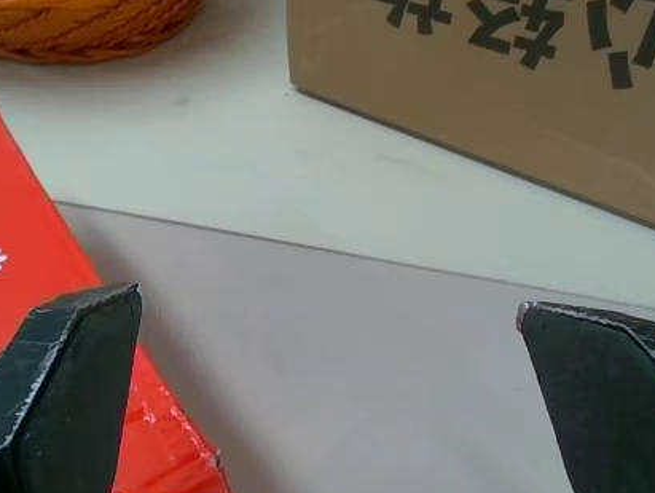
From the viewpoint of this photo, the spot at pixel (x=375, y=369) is 24.6 centimetres away.
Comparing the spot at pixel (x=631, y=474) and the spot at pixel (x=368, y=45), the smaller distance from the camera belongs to the spot at pixel (x=631, y=474).
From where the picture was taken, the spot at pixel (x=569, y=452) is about 9.0 centimetres away.
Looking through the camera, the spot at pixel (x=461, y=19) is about 31.0 centimetres away.
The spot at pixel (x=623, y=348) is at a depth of 7.7 centimetres.
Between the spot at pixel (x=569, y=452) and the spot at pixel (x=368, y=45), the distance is 29.1 centimetres.
